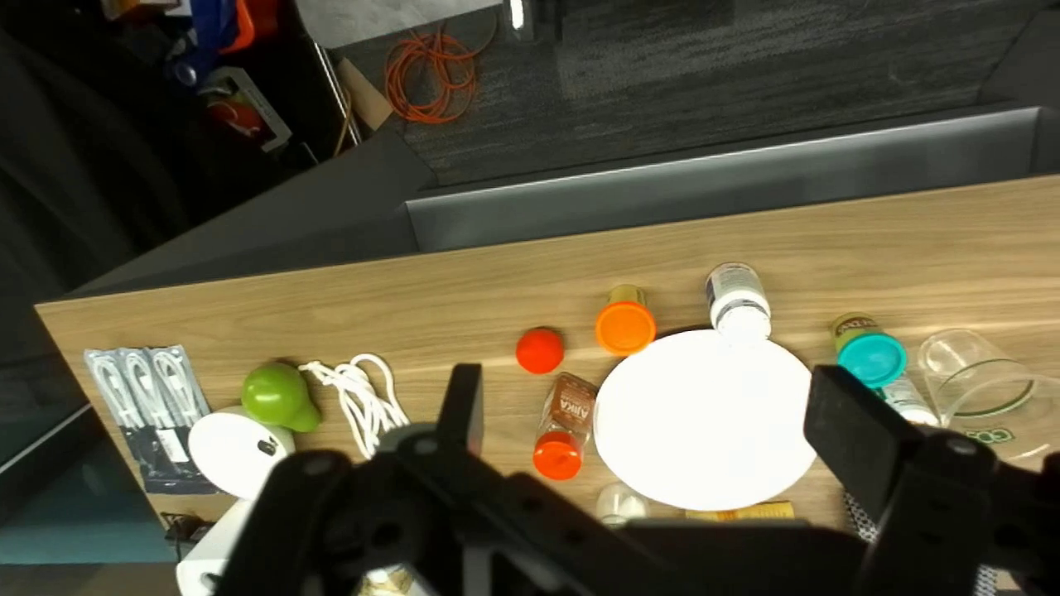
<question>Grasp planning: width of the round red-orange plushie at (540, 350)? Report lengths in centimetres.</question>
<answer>4.6</answer>
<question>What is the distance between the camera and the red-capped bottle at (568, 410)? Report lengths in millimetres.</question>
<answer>563</answer>
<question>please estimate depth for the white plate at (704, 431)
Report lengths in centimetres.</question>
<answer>62.0</answer>
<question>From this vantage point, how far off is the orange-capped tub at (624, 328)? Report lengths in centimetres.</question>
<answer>52.7</answer>
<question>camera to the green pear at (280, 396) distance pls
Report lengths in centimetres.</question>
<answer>64.4</answer>
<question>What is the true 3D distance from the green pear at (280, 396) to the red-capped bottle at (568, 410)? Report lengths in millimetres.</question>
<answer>311</answer>
